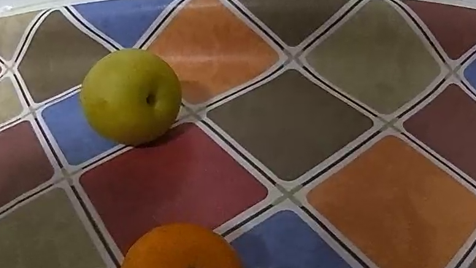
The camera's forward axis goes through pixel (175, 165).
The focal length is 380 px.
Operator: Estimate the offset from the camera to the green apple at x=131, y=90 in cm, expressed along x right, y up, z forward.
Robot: (-2.3, 3.9, 16.7)
